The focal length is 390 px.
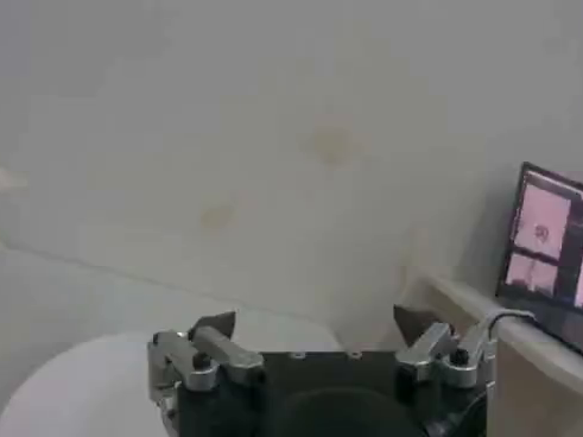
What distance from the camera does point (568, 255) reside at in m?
0.707

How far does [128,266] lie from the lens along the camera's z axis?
2.185 feet

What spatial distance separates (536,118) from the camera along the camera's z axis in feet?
2.430

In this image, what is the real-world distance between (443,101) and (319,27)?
0.851 ft

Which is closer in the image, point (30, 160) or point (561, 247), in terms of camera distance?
point (30, 160)

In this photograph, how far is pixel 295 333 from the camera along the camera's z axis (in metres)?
0.668

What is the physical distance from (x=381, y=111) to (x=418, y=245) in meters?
0.266

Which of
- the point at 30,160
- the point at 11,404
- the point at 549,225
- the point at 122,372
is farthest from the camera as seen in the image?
the point at 549,225

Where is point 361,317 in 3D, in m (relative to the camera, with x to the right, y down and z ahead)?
(0.139, 0.196, 0.760)

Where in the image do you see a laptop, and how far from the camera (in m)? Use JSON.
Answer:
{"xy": [581, 257], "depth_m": 0.714}

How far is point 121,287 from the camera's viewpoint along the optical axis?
24.20 inches

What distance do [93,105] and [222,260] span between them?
12.82 inches

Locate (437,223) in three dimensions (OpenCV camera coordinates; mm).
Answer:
(285, 11, 749)

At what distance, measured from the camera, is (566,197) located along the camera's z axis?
71.0 centimetres

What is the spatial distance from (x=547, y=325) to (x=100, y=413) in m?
0.596

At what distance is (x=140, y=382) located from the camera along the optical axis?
1.342ft

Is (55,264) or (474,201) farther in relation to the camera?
(474,201)

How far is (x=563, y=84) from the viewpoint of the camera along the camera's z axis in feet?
2.419
